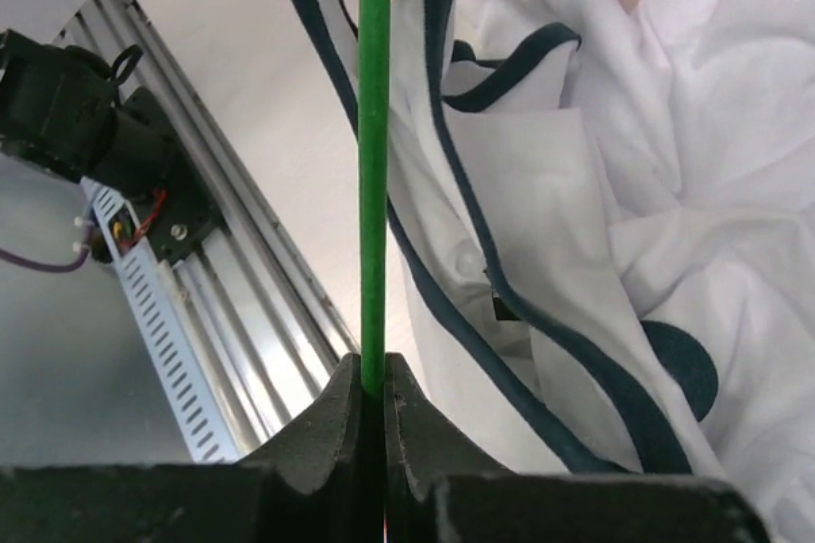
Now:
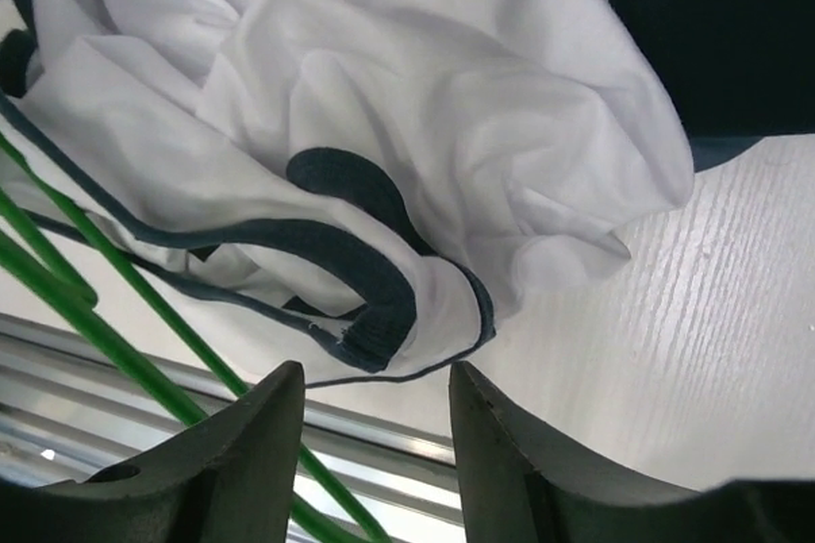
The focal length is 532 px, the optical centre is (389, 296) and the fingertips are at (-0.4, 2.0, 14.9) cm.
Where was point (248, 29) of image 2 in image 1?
[723, 224]
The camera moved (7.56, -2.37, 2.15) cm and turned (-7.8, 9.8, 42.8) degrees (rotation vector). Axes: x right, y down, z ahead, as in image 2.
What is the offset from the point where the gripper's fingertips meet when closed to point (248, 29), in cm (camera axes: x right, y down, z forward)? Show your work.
Same point in image 1: (723, 224)
Lens distortion: small
Corrected for the turn = (723, 224) rotated by (7.8, -9.8, -42.8) degrees = (473, -12)
Shift in x = 473 - 248 = 225 px
Pixels from centre = 473 - 389 = 84 px
Depth = (focal length * move right - pixels from centre * move ahead) / shift = (532 * 7.56 - 84 * 2.15) / 225 = (4021.92 - 180.6) / 225 = 3841.32 / 225 = 17.1 cm
Right of the camera = (x - centre x) * depth / focal length = (248 - 389) * 17.1 / 532 = -4.5 cm
Down from the camera = (y - centre y) * depth / focal length = (29 - 296) * 17.1 / 532 = -8.6 cm
From the fingertips = (right, down, depth) - fingertips = (-4.5, -8.6, 17.1) - (-0.4, 2.0, 14.9) = (-4.1, -10.6, 2.2) cm
Between the fingers? no
